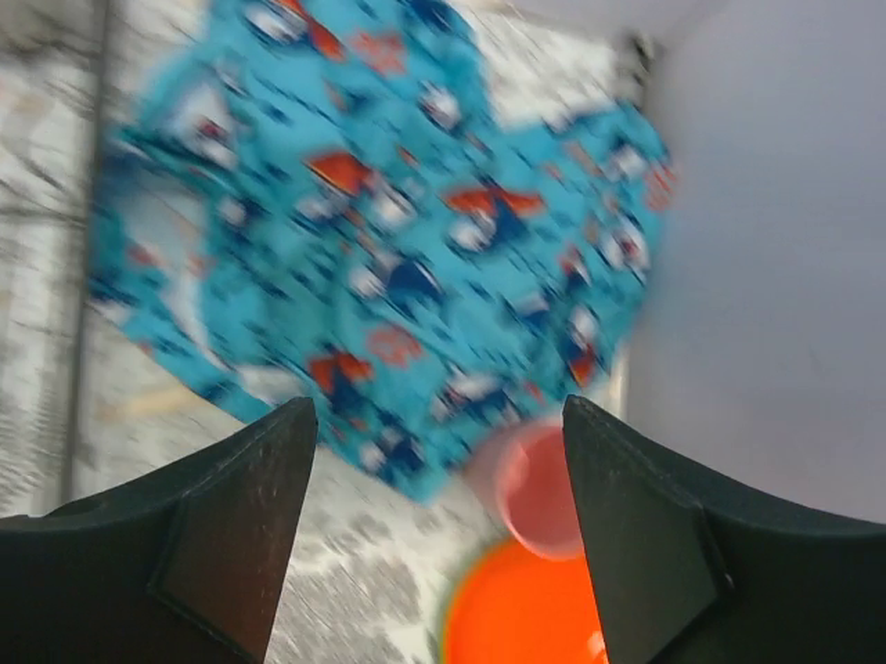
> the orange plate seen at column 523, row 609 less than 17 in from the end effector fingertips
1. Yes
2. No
1.
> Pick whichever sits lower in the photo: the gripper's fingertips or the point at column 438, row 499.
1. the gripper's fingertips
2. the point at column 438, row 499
2.
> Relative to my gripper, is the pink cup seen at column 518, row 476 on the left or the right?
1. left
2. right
2.
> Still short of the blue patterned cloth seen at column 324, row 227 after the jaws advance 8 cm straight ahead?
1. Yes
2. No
1.
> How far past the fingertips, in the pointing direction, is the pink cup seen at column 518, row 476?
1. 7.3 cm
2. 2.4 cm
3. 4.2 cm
1.
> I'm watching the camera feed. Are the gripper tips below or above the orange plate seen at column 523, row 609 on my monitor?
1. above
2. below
1.
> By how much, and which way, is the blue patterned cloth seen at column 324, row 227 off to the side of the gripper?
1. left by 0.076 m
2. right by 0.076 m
1.
